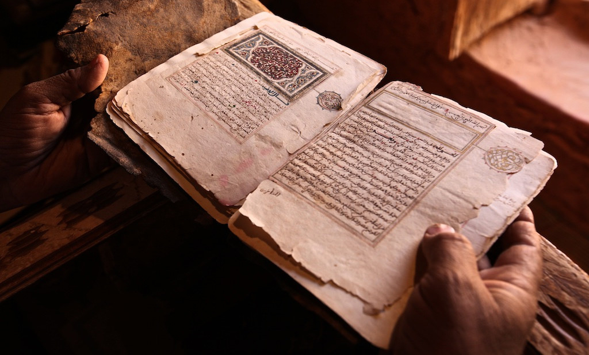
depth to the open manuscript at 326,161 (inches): 15.1
